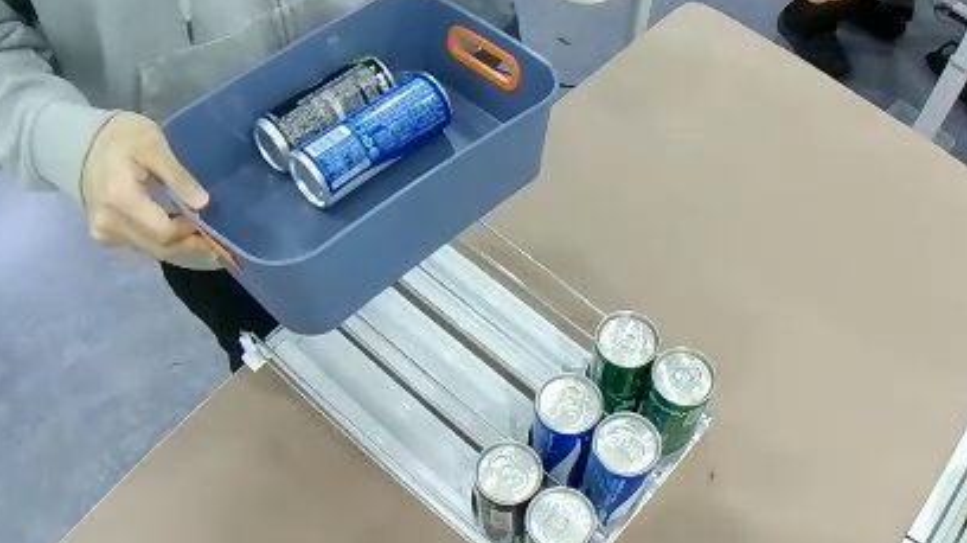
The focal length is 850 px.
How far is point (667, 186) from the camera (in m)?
0.95
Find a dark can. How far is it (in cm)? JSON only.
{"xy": [366, 79], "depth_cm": 65.4}
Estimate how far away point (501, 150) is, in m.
0.61
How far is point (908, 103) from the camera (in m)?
2.41
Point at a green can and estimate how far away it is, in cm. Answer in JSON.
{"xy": [681, 382], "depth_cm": 66.4}
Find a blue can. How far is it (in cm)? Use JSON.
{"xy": [396, 122], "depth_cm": 63.6}
